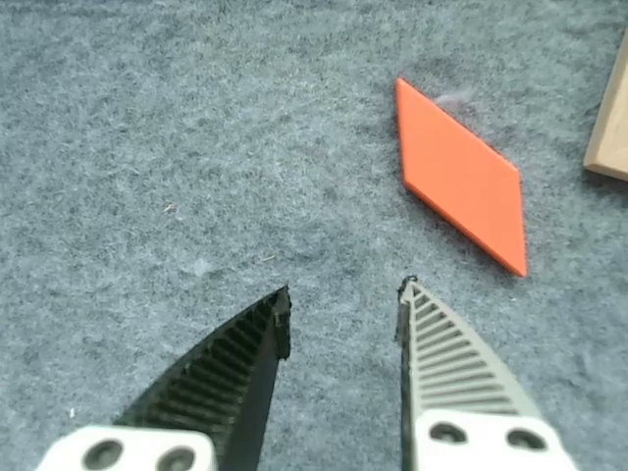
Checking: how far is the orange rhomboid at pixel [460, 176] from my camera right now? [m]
about 0.141 meters

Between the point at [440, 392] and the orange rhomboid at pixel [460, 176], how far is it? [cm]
about 7.6 centimeters

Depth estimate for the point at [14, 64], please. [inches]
about 6.7 inches

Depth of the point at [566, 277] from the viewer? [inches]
about 5.7 inches

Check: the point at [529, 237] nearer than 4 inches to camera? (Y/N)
N

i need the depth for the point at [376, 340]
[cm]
about 15.0 centimeters

